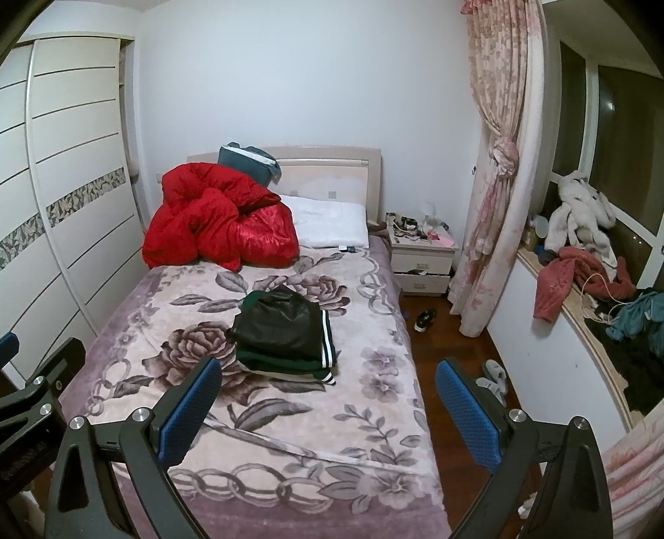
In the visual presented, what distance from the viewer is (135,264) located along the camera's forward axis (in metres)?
1.661

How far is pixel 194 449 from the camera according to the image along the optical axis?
20.87 inches

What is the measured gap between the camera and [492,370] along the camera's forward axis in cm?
116.2

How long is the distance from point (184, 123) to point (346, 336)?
1828 millimetres

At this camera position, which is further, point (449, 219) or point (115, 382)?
point (449, 219)

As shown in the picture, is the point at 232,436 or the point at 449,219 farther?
the point at 449,219

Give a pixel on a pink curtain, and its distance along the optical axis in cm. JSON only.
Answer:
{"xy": [497, 173], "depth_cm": 103.6}

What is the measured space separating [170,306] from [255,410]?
0.691m

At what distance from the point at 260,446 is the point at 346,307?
2.135 ft

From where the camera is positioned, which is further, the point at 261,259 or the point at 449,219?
the point at 449,219

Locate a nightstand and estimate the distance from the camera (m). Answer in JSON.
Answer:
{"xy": [422, 258], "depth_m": 1.627}

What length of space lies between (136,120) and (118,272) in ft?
4.015

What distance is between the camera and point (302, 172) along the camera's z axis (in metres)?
1.630

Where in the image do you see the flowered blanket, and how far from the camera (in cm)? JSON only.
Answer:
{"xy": [266, 420], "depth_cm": 63.9}

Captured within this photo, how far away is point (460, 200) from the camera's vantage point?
1740 mm

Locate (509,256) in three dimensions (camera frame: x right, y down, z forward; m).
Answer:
(0.941, -0.082, 1.162)

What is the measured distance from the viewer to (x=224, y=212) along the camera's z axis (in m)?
1.245

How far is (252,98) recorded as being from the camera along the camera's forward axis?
4.678 feet

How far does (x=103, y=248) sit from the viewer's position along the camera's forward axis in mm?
1298

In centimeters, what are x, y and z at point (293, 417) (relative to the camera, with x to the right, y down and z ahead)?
(-10.8, 41.9, 65.5)
